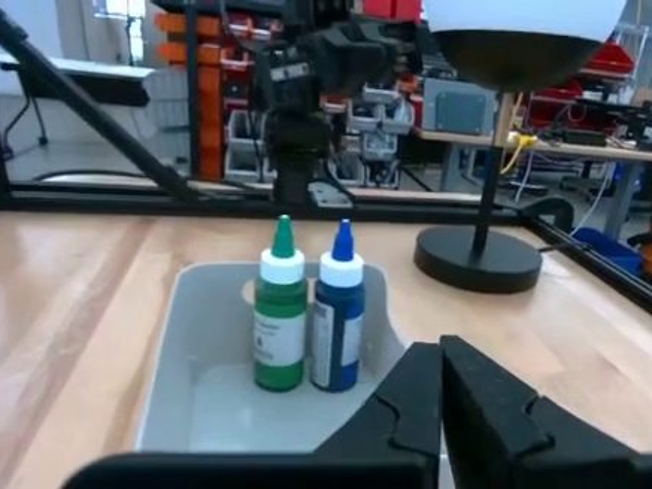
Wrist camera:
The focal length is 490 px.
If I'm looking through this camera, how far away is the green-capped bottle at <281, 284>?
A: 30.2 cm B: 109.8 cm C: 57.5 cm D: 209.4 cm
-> A
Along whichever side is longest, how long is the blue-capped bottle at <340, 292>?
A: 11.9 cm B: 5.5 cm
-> A
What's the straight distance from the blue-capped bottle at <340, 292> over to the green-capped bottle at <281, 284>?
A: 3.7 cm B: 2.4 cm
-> A
